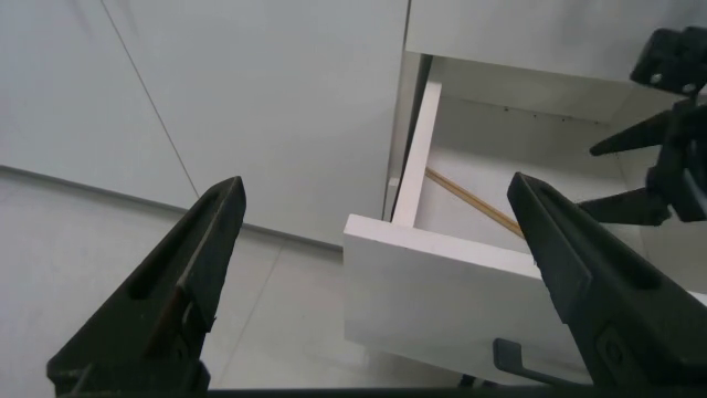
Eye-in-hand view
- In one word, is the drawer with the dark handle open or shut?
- Open
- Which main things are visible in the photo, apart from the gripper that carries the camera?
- White cabinets, a drawer, thin wooden sticks, a dark handle, another dark gripper
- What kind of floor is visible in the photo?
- A pale, tiled floor
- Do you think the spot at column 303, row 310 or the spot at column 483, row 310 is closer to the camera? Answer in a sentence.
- It looks like the spot at column 483, row 310 is nearer.
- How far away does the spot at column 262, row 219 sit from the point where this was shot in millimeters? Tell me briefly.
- Roughly 669 millimetres.
